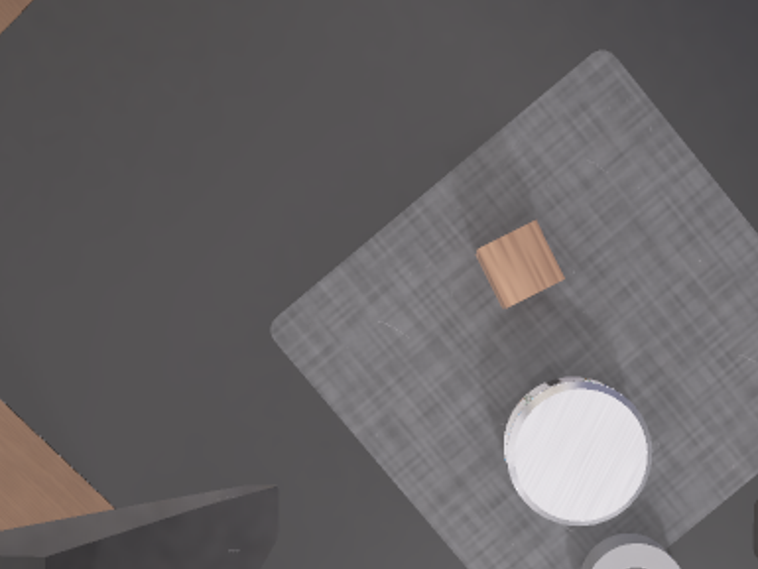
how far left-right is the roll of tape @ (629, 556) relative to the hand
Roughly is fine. right 8 centimeters
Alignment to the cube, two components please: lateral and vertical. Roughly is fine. right 1 centimeter, up 7 centimeters
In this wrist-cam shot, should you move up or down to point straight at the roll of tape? down
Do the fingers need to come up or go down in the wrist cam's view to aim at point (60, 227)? up
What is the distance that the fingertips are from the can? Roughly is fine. 24 centimeters
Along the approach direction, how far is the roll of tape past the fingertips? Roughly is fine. 25 centimeters
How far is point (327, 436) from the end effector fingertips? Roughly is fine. 28 centimeters
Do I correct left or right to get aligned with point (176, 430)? left
